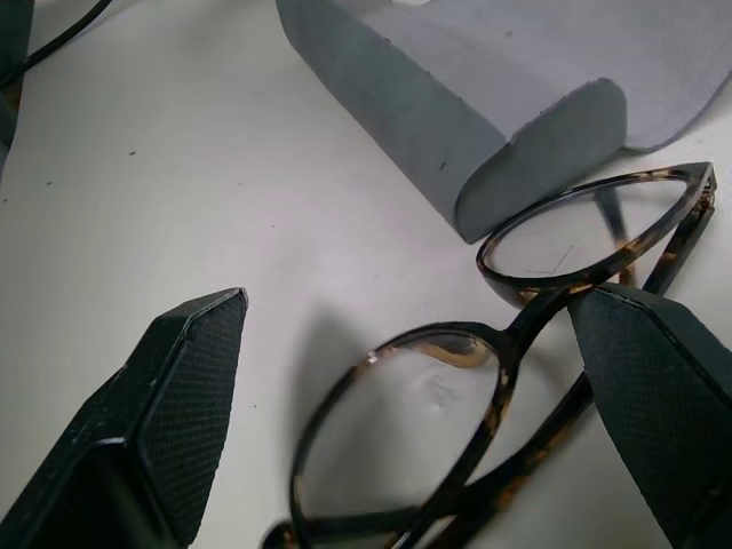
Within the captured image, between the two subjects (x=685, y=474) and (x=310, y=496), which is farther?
(x=310, y=496)

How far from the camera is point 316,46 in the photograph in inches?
7.10

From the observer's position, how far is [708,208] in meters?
0.12

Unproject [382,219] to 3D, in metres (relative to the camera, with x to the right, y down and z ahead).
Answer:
(0.007, -0.018, 0.148)

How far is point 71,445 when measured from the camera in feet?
0.18

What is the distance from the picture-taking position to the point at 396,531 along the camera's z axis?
3.65 inches

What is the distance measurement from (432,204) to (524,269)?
0.04 m

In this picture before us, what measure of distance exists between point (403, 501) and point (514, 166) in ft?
0.29

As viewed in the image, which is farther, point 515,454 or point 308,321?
point 308,321

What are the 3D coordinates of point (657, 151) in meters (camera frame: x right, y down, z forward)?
(0.092, -0.038, 0.140)

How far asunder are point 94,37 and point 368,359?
1.050 feet

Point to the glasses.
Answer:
(503, 342)

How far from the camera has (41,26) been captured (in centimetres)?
33.1

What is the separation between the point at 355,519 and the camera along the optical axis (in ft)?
0.31

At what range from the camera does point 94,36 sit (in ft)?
1.00

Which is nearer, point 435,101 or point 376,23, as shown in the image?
point 435,101

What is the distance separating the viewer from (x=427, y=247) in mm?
138

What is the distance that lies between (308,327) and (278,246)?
3.4 centimetres
